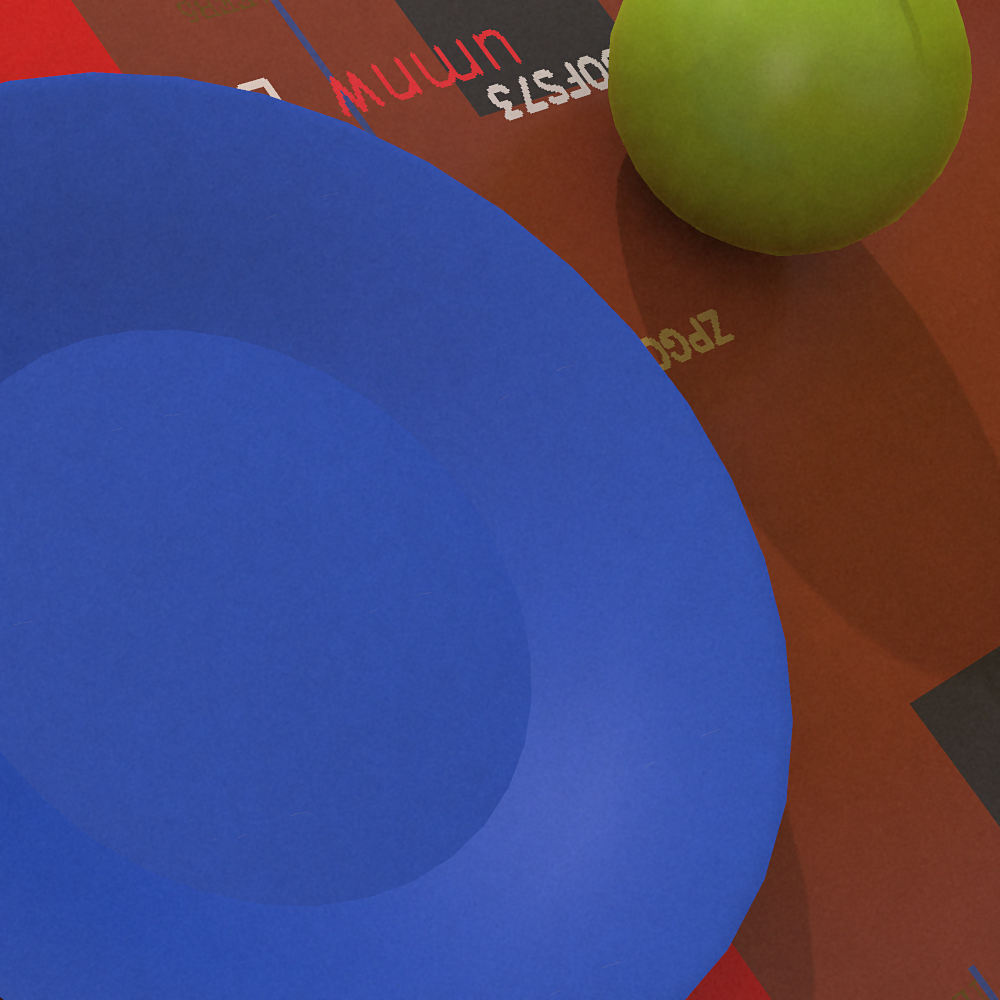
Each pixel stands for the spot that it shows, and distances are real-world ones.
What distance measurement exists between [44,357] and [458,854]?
109 millimetres

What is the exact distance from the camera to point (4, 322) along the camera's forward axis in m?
0.45

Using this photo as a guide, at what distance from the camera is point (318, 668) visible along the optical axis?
0.44 metres

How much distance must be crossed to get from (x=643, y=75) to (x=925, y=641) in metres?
0.12

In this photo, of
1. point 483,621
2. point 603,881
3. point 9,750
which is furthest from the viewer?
point 483,621

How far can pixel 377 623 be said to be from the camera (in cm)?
45.4

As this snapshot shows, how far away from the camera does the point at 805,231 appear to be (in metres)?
0.53

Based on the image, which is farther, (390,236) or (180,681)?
(390,236)

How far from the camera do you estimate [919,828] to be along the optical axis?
1.626ft

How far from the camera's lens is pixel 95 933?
1.272 feet

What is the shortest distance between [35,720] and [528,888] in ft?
0.28

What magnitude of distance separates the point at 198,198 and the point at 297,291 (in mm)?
24

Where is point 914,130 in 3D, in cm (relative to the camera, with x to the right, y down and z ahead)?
(8.0, -7.1, 51.5)

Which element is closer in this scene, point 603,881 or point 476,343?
point 603,881

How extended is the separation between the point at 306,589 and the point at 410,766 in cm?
3.5

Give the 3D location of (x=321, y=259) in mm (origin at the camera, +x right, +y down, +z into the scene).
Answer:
(-32, -43, 481)

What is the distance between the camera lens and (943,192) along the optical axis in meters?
0.60

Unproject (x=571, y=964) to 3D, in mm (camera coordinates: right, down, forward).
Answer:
(11, 73, 421)

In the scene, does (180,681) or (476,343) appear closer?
(180,681)

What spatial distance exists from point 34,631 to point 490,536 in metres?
0.09

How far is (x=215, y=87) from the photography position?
0.47 m

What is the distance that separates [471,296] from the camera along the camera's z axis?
0.49 metres

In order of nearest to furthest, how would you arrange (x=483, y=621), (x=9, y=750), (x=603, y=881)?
(x=9, y=750) < (x=603, y=881) < (x=483, y=621)
